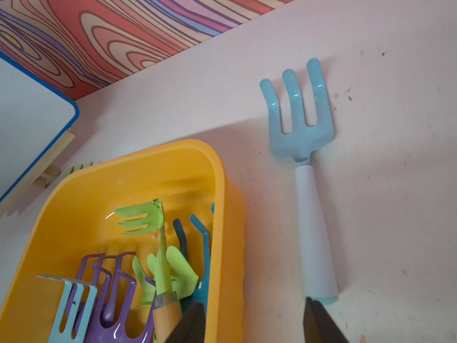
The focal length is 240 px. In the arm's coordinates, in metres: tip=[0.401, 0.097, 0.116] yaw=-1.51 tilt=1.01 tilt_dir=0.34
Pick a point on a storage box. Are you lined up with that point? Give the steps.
Storage box: pixel (220, 224)
Spot straight below the gripper: (314, 314)
Error right in the picture ≈ -0.049 m
Error up in the picture ≈ 0.053 m
Picture right, in the arm's axes = (cos(yaw), sin(yaw)) = (cos(-1.51), sin(-1.51)) = (0.061, -0.998)
Picture up, in the arm's axes = (-sin(yaw), cos(yaw)) = (0.998, 0.061)
Move = error right × picture right + error up × picture up = -0.049 × (0.061, -0.998) + 0.053 × (0.998, 0.061) = (0.050, 0.052) m
New position = tip + move = (0.401, 0.097) + (0.050, 0.052) = (0.451, 0.149) m
Distance to move = √(0.050² + 0.052²) = 0.072 m
Lined up (within 0.02 m)? 0.072 ≥ 0.02, so no
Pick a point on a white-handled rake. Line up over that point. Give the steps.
White-handled rake: pixel (311, 224)
Spot straight below the gripper: (314, 314)
Error right in the picture ≈ 0.008 m
Error up in the picture ≈ 0.060 m
Picture right, in the arm's axes = (cos(yaw), sin(yaw)) = (cos(-1.51), sin(-1.51)) = (0.061, -0.998)
Picture up, in the arm's axes = (-sin(yaw), cos(yaw)) = (0.998, 0.061)
Move = error right × picture right + error up × picture up = 0.008 × (0.061, -0.998) + 0.060 × (0.998, 0.061) = (0.060, -0.004) m
New position = tip + move = (0.401, 0.097) + (0.060, -0.004) = (0.461, 0.093) m
Distance to move = √(0.060² + (-0.004)²) = 0.060 m
Lined up to begin with (within 0.02 m)? 0.060 ≥ 0.02, so no
